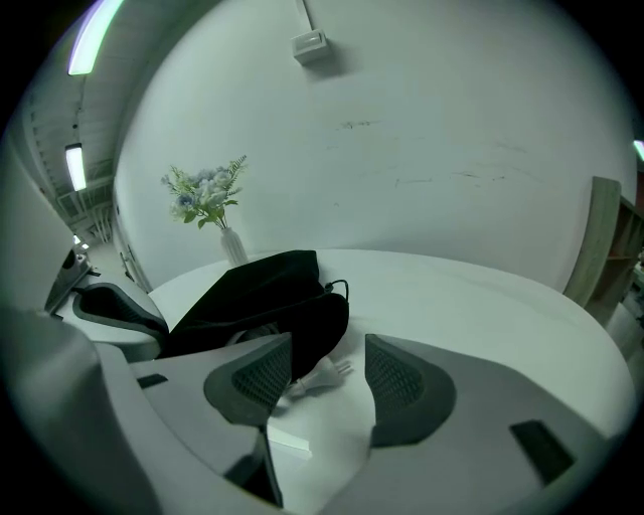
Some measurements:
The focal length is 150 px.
> i need the depth for point x=339, y=118
Roughly is fine.
301 mm.
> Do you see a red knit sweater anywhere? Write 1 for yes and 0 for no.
0
> From this vantage point, how far off is the plug at x=322, y=374? Roughly is fine.
126 mm.
